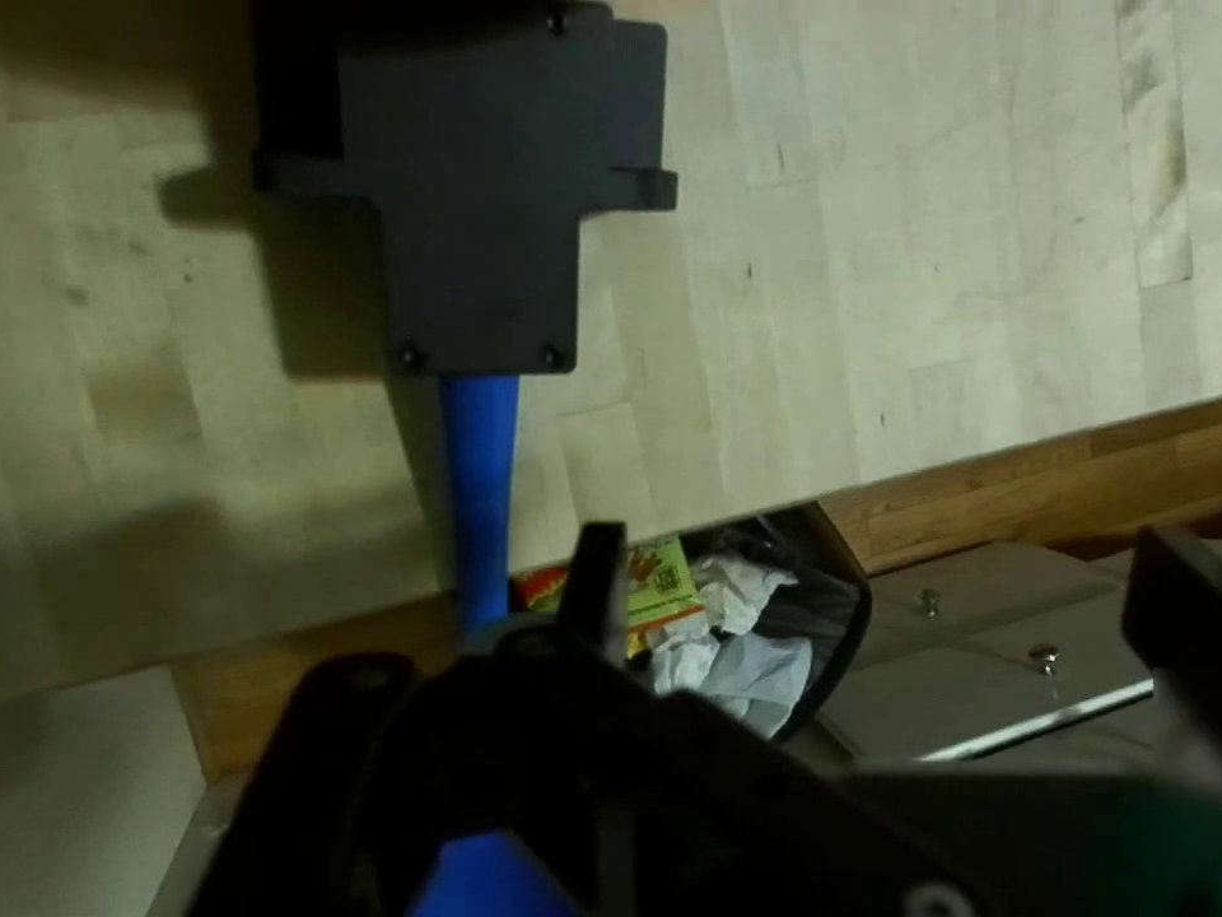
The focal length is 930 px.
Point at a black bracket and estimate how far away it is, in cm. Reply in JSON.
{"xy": [470, 116], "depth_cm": 21.3}
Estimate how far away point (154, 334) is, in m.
0.247
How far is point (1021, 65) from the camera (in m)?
0.306
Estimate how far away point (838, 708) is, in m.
0.952
